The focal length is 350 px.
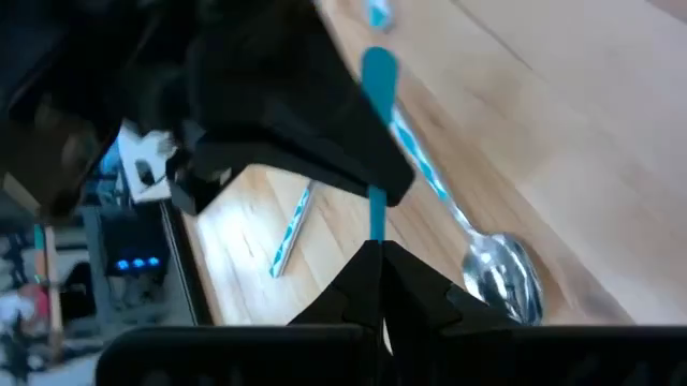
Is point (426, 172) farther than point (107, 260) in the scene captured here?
No

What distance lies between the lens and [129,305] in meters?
3.006

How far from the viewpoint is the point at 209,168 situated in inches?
5.17

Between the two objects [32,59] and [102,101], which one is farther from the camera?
[102,101]

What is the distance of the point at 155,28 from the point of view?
0.104m

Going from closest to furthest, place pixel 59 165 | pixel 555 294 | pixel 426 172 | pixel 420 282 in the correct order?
pixel 420 282
pixel 59 165
pixel 555 294
pixel 426 172

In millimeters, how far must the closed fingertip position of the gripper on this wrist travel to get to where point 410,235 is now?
116

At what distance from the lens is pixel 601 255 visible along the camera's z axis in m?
0.147

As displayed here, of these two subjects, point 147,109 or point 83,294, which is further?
point 83,294

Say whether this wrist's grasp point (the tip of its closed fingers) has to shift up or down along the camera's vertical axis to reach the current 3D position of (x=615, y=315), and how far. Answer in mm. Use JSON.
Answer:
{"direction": "down", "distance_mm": 31}

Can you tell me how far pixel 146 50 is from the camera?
0.108 m

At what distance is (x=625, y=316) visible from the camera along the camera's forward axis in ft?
0.467

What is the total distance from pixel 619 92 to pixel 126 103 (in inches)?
7.52

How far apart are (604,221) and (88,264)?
3701 mm

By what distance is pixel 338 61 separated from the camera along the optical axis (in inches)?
4.68

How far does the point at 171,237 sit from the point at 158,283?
319.6cm

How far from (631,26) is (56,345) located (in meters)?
3.606

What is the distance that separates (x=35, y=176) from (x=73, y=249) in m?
3.684

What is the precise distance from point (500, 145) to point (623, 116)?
0.051 metres

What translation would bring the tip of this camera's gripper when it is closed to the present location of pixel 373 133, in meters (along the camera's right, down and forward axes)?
(-0.001, -0.041, 0.011)

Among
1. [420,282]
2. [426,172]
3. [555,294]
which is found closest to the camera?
[420,282]

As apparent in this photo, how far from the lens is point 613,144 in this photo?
0.144 meters

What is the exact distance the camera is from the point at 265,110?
110mm

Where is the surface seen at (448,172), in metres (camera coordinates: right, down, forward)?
(0.058, -0.014, 0.200)

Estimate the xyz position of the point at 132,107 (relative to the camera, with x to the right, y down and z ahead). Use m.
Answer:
(-0.076, -0.032, 0.123)

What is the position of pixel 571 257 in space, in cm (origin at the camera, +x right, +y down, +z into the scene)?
(10.1, 2.8, 15.6)

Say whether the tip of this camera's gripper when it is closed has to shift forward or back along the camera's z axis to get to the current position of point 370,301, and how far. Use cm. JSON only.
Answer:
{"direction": "back", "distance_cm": 4.2}
